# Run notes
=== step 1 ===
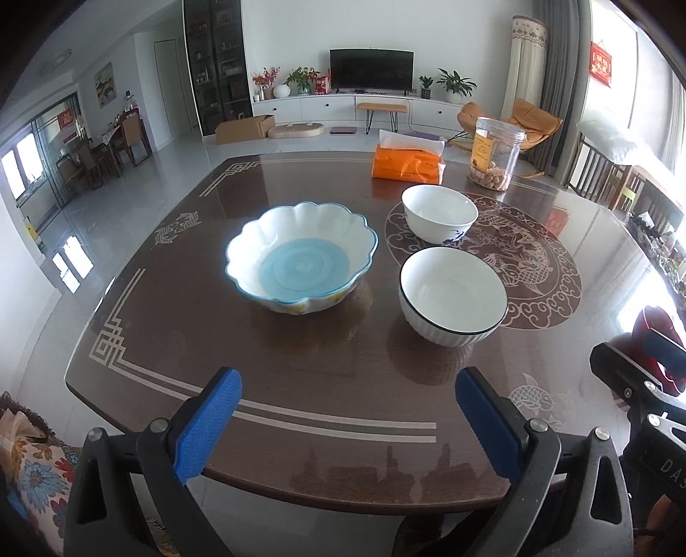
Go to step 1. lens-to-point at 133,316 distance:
29.2 cm
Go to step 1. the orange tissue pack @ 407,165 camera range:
48.0 cm
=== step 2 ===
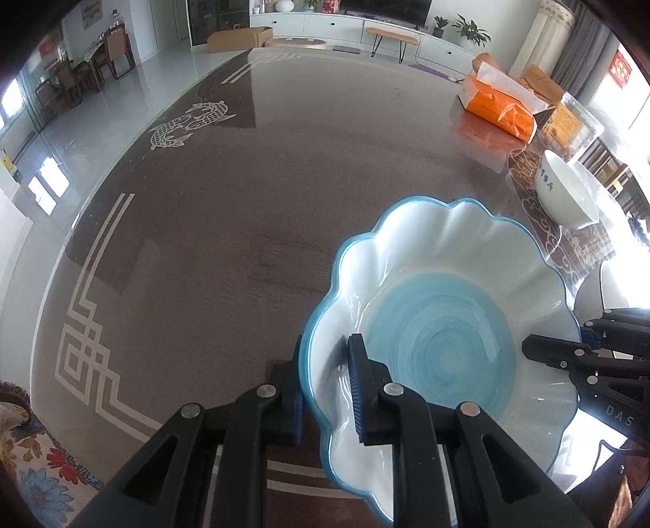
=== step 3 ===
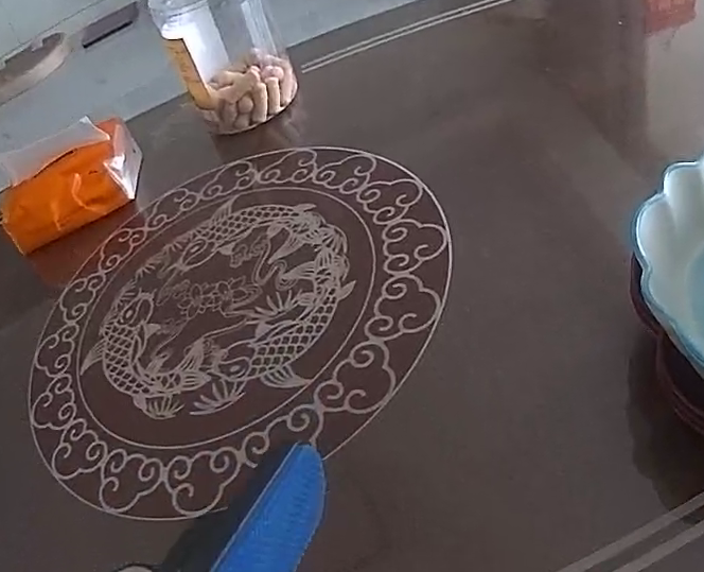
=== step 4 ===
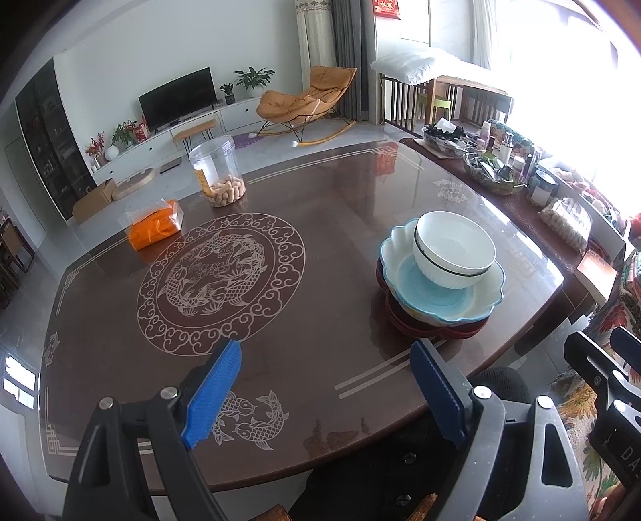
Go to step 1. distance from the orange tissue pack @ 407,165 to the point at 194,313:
46.5 cm
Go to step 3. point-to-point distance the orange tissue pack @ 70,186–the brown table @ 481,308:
42.5 cm
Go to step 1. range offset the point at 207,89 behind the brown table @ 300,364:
186.0 cm
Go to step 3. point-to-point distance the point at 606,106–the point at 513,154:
9.6 cm
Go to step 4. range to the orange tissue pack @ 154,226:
48.7 cm
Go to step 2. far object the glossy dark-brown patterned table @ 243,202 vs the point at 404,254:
The glossy dark-brown patterned table @ 243,202
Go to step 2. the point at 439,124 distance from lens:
25.8 cm
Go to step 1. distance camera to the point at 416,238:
38.1 cm
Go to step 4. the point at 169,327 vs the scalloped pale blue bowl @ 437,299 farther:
The point at 169,327
